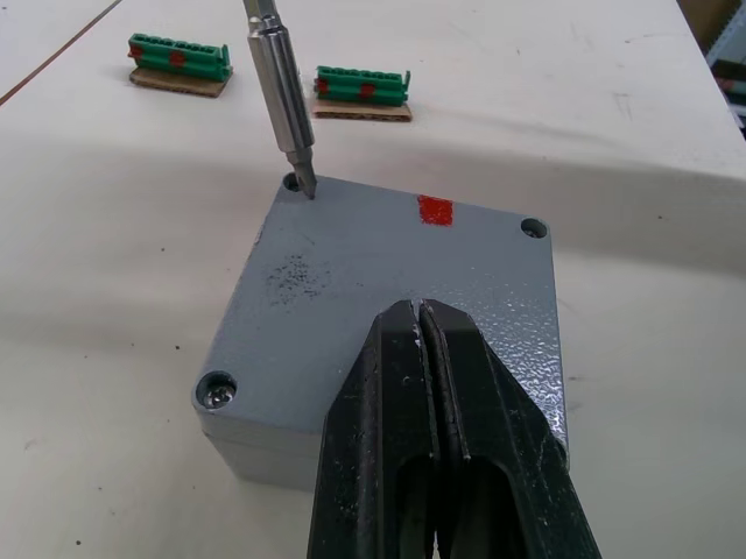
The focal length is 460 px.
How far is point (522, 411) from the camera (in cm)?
6.5
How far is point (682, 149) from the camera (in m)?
0.258
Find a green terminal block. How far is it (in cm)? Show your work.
Position in the image: (338, 84)
Edge pixels: (315, 83), (407, 89)
Size in the image = √((407 - 315)² + (89 - 83)²) = 92 px
Actual size ≈ 4.6 cm
Depth = focal length × actual size / size in the image = 460 × 4.6 / 92 = 23.0 cm
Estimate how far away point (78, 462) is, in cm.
12.5
